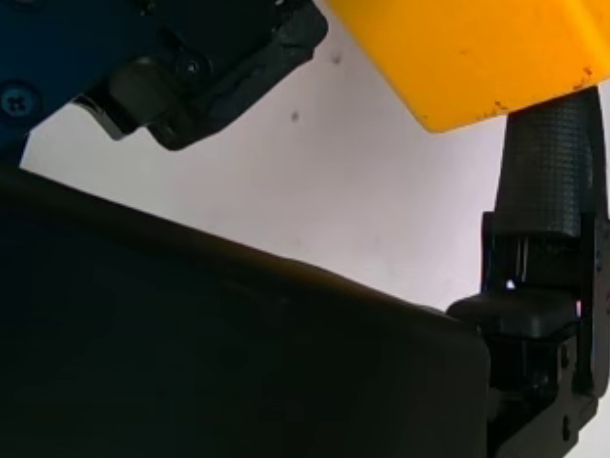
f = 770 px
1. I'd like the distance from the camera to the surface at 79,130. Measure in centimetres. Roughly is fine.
26 centimetres
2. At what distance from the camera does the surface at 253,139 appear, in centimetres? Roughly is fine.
28 centimetres
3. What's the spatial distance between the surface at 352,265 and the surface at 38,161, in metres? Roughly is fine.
0.13 metres
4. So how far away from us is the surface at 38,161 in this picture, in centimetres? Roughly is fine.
26 centimetres
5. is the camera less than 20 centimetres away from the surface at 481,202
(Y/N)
N
